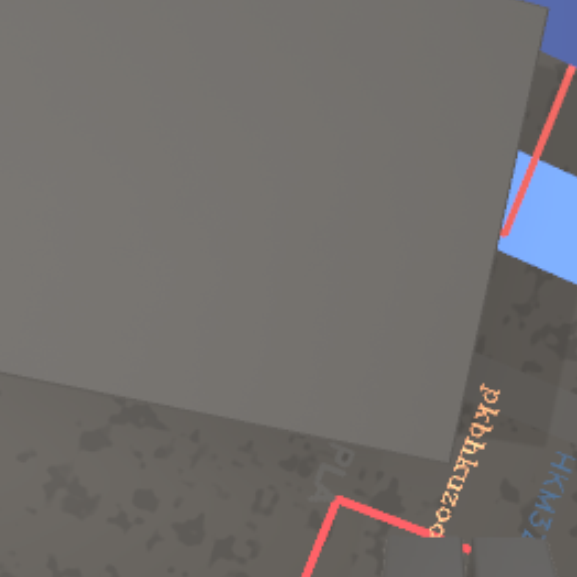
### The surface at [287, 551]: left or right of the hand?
left

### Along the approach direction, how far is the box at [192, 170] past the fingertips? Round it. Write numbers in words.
five inches

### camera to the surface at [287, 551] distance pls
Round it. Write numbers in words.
twelve inches

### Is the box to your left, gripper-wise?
yes

